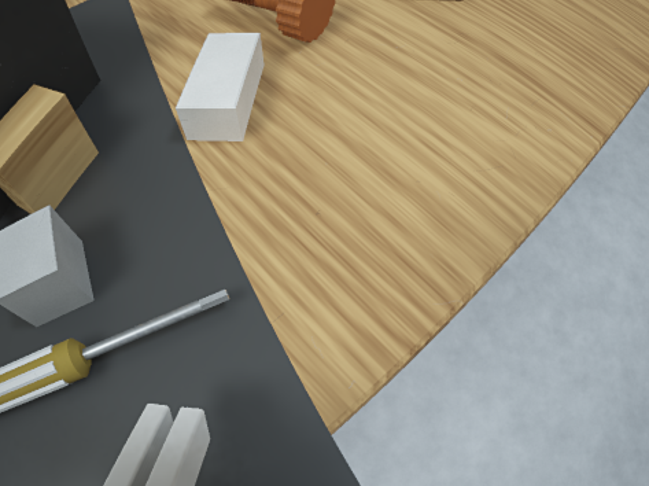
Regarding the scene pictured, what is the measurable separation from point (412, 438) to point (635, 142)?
124.9cm

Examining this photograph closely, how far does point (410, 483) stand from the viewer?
800 millimetres

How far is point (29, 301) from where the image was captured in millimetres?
132

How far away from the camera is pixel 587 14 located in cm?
25.2

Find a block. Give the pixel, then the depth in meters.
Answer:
(37, 150), 0.151 meters

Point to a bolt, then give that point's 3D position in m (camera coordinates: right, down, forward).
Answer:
(295,2), at (-0.015, -0.116, 0.192)

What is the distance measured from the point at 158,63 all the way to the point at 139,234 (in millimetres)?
108

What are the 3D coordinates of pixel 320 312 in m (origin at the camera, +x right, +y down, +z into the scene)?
(-0.001, 0.024, 0.151)

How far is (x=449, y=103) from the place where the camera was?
19.9 centimetres

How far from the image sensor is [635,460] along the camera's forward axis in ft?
2.555

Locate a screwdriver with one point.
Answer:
(44, 371)

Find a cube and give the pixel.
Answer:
(40, 268)

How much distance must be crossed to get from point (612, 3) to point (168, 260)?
369 mm

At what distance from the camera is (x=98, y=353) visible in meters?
0.134

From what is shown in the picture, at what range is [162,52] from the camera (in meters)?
0.222

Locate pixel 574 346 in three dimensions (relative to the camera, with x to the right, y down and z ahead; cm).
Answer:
(60.0, 25.1, 92.6)

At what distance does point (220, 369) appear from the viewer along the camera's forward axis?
0.141 meters
